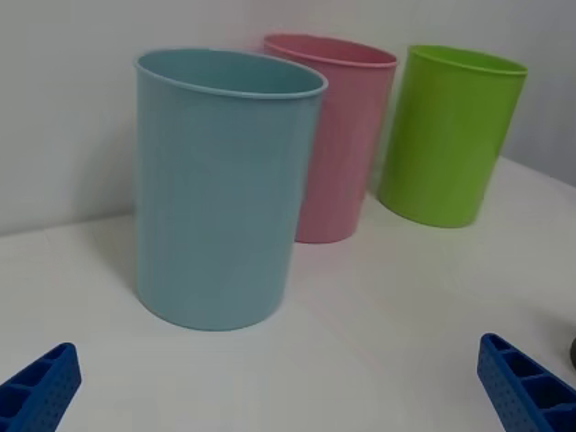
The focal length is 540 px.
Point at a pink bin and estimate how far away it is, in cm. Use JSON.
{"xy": [348, 127], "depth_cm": 55.6}
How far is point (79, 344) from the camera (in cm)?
42.0
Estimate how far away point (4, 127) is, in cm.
50.5
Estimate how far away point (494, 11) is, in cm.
85.9
